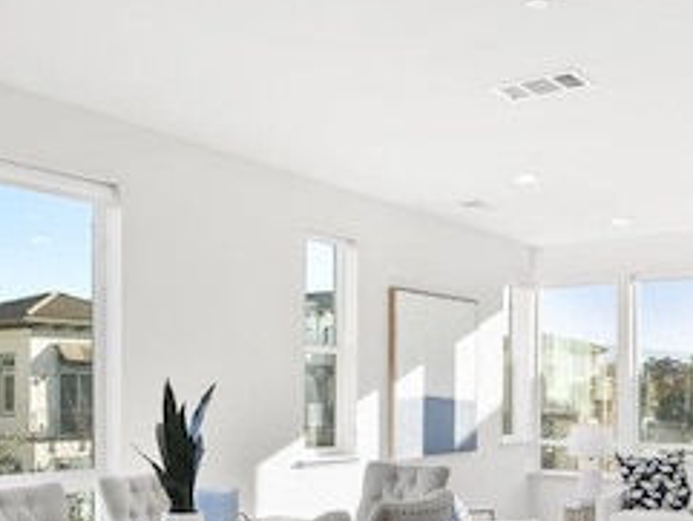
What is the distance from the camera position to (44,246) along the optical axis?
14.5 ft

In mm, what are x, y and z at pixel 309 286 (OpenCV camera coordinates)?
(-232, 182, 5927)

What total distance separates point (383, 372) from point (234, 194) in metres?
1.81

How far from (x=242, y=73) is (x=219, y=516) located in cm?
181

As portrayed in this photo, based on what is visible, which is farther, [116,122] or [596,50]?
[116,122]

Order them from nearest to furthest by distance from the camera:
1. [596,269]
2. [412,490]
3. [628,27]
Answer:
[628,27] → [412,490] → [596,269]

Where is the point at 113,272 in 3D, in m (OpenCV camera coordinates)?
(-1.12, 0.07, 4.57)

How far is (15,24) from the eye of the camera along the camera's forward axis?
3543mm

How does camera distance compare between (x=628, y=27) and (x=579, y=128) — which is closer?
(x=628, y=27)

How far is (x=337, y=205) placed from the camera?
612 centimetres

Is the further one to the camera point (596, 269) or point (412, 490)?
point (596, 269)

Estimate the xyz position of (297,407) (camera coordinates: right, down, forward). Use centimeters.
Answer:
(-29, 89, 558)

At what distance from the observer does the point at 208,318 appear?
197 inches

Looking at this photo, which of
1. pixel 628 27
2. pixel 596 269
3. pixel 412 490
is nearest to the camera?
pixel 628 27

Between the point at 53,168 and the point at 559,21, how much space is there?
230 centimetres

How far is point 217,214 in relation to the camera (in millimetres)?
5160

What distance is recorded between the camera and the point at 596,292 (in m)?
7.97

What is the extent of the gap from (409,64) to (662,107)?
1.29 meters

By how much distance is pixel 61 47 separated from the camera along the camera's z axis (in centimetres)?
376

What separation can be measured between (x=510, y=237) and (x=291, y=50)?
4.42 metres

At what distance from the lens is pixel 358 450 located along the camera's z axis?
6088 millimetres

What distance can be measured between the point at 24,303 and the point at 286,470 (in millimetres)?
1902

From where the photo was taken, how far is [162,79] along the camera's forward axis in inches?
161
